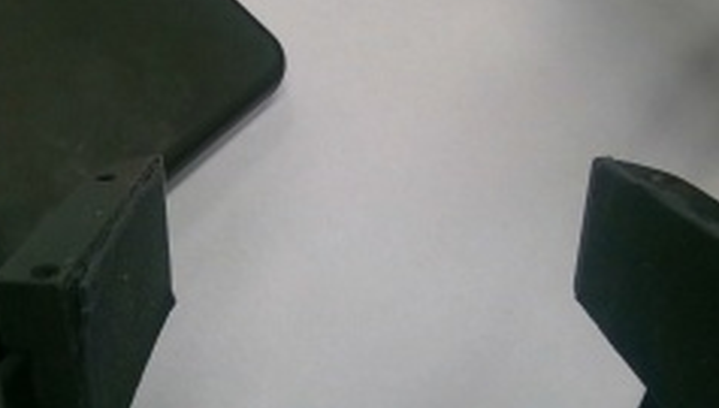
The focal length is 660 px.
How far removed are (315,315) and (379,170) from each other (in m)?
0.053

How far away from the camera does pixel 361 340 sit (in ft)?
0.570

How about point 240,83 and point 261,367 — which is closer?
point 261,367

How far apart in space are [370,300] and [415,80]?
8.5 cm

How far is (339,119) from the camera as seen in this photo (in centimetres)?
20.3

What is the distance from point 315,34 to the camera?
213 millimetres

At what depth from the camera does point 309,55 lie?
20.7 cm

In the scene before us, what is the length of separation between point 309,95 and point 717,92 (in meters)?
0.234

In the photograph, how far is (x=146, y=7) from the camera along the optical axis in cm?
17.1

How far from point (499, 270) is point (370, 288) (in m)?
0.049

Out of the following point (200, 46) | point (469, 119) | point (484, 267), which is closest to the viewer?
point (200, 46)

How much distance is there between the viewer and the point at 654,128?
29.0 centimetres

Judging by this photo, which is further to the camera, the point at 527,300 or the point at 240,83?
the point at 527,300

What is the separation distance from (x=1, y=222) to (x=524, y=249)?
156mm

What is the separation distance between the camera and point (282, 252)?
6.80 inches

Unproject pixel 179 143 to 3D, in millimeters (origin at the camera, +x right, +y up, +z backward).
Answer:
(-45, 15, -161)

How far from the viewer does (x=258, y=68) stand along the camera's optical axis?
0.603 feet

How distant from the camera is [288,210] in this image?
0.179 m

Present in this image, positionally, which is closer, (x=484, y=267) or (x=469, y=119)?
(x=484, y=267)

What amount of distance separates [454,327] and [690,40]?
23.9 centimetres

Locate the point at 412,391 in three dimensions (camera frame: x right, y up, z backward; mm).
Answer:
(13, -49, -175)

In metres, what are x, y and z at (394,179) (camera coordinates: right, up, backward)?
(0.010, 0.008, -0.204)

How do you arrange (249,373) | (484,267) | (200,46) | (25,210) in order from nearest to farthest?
(25,210)
(249,373)
(200,46)
(484,267)
